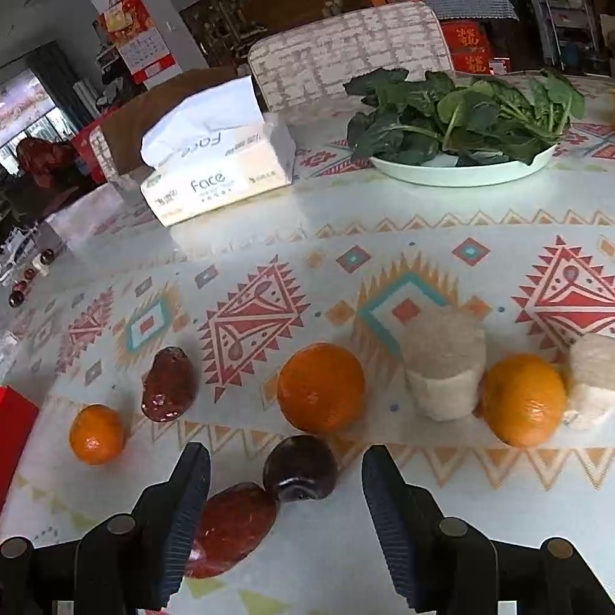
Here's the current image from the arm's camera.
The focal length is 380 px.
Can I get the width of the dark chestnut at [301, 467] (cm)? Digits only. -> 2.6
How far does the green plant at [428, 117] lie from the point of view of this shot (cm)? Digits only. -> 21.3
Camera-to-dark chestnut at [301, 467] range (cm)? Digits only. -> 12.9
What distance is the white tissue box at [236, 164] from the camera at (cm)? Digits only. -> 29.0
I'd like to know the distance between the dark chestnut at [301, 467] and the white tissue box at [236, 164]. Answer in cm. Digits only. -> 26.2
